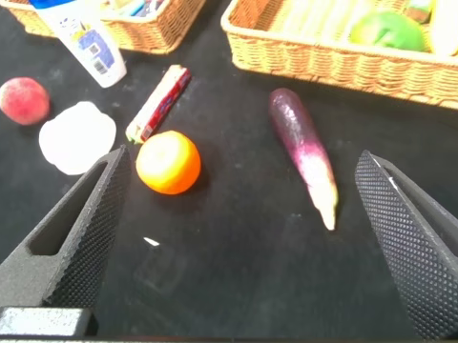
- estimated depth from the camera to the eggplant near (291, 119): 34 cm
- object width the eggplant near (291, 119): 3 cm
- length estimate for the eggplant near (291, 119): 15 cm
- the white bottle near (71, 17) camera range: 40 cm
